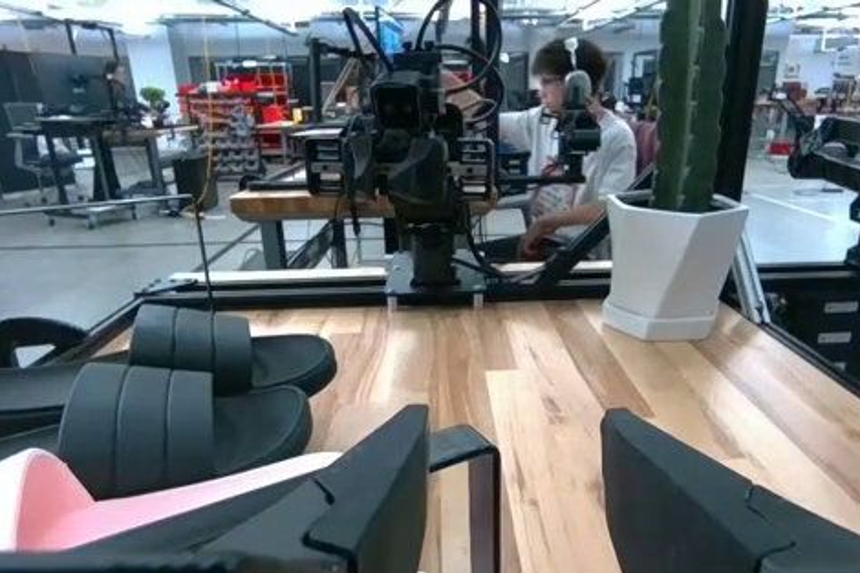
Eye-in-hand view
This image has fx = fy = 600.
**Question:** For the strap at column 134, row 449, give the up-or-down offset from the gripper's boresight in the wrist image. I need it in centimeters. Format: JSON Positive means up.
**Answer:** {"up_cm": -9.6}

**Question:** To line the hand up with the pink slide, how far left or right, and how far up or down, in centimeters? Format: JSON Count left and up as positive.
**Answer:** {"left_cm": 17.7, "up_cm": -7.9}

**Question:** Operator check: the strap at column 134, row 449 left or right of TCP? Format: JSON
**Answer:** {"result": "left"}

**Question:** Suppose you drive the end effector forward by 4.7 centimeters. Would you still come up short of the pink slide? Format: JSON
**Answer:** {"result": true}

